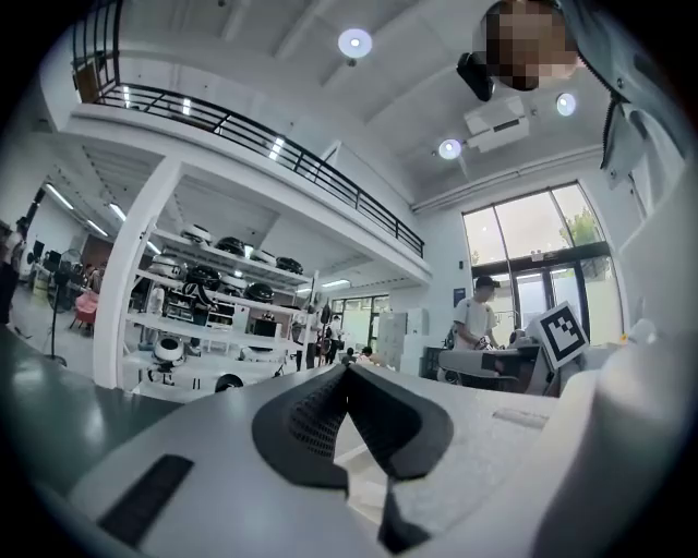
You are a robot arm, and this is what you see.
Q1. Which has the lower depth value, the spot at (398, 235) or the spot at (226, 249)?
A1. the spot at (226, 249)

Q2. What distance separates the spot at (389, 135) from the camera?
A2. 348 cm

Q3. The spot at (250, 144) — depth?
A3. 187 cm

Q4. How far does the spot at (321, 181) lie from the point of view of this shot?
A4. 264 cm

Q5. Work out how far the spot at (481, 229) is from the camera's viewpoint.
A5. 361 cm

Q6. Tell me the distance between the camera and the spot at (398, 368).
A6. 383 cm

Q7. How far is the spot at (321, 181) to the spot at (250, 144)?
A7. 132 cm

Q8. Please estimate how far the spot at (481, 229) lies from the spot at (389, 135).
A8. 349 cm

